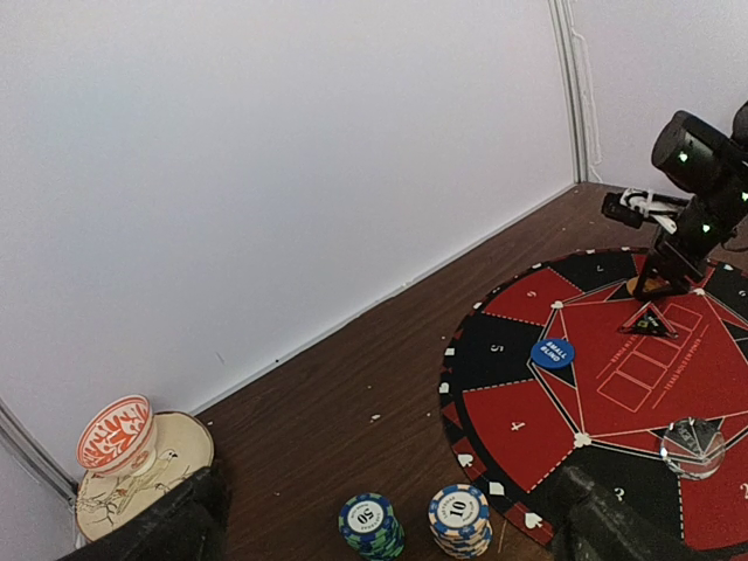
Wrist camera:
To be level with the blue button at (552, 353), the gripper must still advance 27.1 centimeters.
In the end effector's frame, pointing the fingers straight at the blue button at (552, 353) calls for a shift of 17.6 centimeters right and 13.6 centimeters down.
